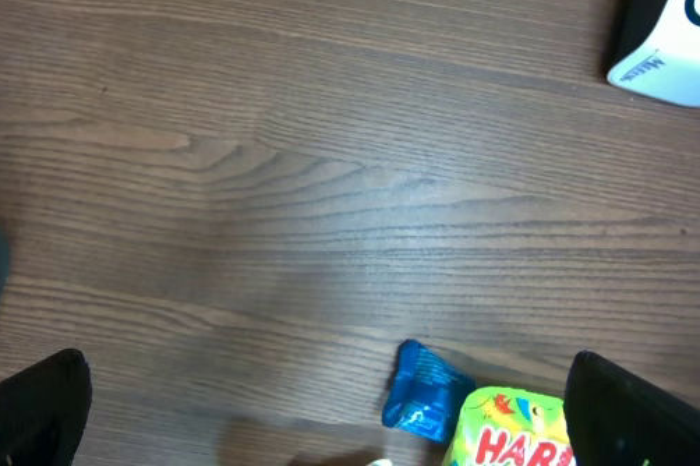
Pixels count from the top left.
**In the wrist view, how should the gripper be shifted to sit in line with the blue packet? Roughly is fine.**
8cm to the right, then 17cm down

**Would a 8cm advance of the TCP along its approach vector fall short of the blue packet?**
yes

